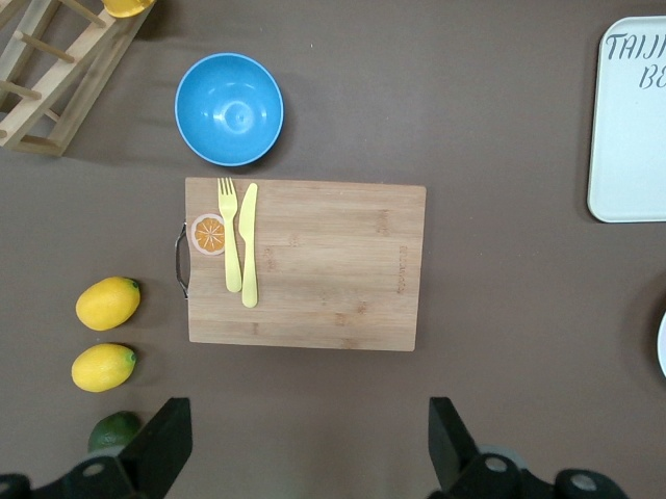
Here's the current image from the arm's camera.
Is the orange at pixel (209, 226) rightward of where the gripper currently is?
no
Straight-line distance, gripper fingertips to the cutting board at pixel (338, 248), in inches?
That's about 15.9 inches.
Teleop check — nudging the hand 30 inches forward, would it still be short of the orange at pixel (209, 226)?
no
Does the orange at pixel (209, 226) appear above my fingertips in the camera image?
Yes.
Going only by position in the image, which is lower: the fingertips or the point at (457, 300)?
In the image, the fingertips appear lower than the point at (457, 300).
